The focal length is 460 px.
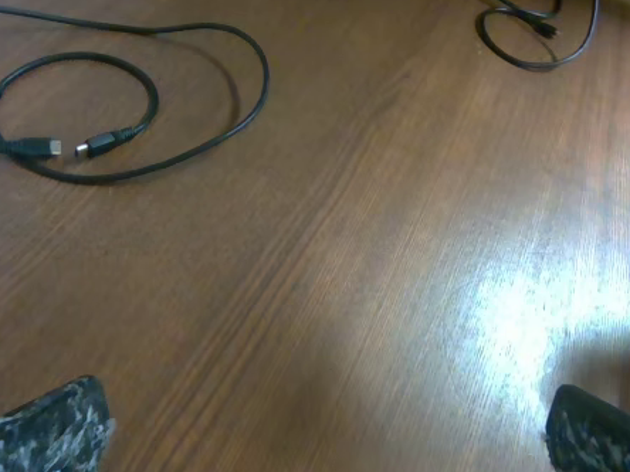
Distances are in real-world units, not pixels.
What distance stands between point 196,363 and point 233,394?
3.4cm

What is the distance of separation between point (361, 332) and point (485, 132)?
0.27 m

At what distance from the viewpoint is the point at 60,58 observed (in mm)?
448

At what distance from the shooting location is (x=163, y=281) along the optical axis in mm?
353

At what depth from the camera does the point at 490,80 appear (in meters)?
0.54

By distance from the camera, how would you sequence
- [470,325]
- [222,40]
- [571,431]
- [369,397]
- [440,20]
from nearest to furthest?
[571,431] → [369,397] → [470,325] → [222,40] → [440,20]

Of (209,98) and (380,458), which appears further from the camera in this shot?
(209,98)

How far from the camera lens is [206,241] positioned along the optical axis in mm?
375

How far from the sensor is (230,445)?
30.3 centimetres

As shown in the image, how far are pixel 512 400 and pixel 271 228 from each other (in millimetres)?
235

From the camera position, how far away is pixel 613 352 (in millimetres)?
381

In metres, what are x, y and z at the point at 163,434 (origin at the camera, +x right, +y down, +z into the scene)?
(-0.098, 0.129, 0.301)

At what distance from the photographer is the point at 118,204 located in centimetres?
38.1

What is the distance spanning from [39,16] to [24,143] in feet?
0.56

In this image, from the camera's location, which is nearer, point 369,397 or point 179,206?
point 369,397

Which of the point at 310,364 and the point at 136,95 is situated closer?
the point at 310,364

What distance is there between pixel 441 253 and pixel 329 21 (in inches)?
12.42

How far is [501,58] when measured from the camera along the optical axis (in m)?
0.56

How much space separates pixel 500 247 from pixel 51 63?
0.45 m

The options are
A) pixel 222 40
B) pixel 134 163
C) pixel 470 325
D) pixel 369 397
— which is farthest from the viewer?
pixel 222 40

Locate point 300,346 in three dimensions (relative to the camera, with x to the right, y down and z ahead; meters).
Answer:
(-0.011, 0.083, 0.343)

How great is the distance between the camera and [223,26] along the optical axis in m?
0.51

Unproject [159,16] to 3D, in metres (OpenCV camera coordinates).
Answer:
(-0.166, -0.235, 0.502)
